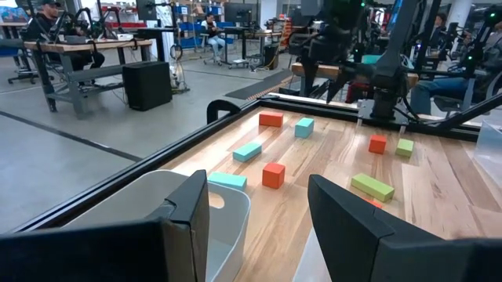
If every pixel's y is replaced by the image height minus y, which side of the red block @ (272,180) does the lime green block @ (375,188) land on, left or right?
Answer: Right
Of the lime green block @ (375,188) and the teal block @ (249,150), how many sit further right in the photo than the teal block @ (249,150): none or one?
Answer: One
